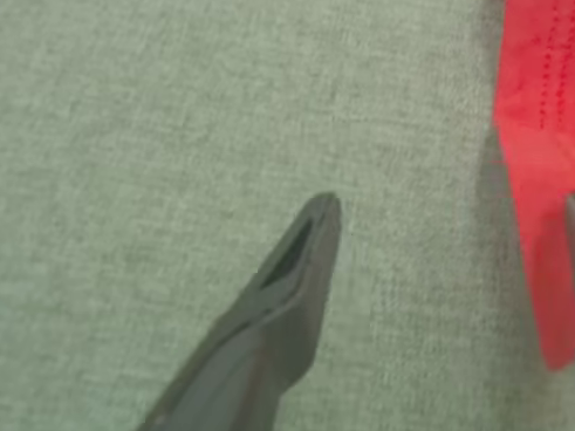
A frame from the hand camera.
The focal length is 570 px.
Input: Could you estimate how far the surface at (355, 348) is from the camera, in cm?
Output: around 11.9 cm
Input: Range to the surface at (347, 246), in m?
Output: around 0.129 m
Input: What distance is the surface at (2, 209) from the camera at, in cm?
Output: around 14.1 cm
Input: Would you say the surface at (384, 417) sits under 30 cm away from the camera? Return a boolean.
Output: true
